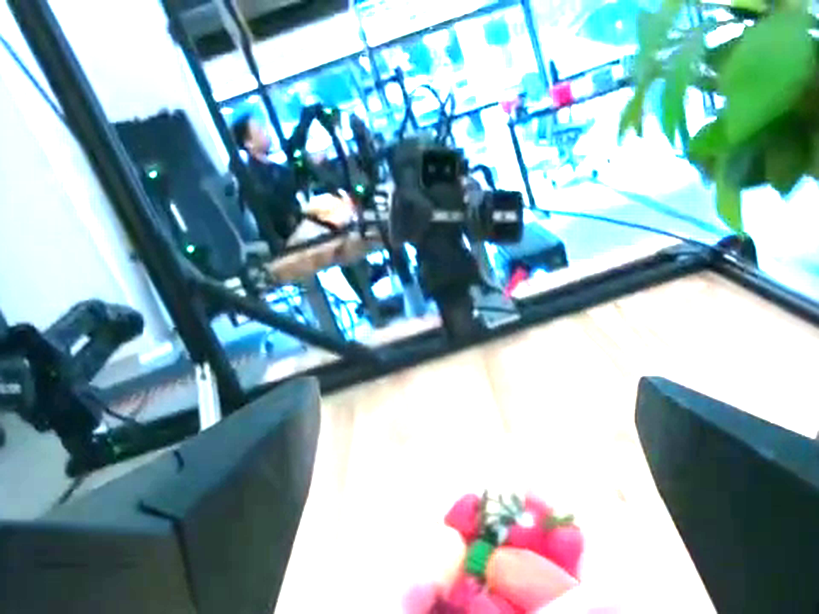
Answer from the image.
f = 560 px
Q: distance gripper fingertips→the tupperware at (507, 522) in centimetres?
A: ~33.2 centimeters
